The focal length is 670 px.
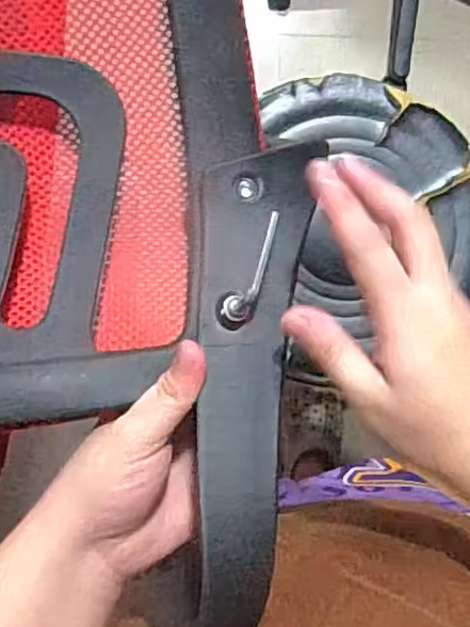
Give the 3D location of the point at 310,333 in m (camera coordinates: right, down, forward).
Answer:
(0.033, 0.008, 0.293)

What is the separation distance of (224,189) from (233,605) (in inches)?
7.51

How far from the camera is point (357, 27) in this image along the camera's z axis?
122.0 centimetres

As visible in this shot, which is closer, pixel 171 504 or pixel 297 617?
pixel 297 617

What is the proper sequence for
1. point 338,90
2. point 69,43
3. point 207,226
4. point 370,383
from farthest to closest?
point 338,90
point 69,43
point 207,226
point 370,383

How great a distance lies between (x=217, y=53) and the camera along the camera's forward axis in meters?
0.35

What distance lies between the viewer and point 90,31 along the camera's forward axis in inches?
22.59

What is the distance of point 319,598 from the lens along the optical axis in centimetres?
30.0

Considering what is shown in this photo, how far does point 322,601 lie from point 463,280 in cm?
44.5

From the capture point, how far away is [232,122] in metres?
0.36

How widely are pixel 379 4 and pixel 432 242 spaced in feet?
3.53

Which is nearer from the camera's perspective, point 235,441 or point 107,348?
point 235,441

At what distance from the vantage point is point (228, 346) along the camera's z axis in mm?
320

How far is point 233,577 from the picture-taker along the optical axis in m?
0.29

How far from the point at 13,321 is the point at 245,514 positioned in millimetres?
150

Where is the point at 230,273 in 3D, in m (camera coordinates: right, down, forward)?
(-0.002, -0.020, 0.334)

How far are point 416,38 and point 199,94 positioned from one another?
3.263 feet

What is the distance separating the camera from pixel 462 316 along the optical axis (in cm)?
28.5

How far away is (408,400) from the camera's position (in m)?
0.28

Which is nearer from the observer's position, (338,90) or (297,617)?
(297,617)

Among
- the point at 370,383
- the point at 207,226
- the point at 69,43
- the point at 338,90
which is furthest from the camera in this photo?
the point at 338,90

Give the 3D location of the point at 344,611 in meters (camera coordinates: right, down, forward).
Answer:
(0.046, 0.123, 0.287)

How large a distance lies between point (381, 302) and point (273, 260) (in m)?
0.08
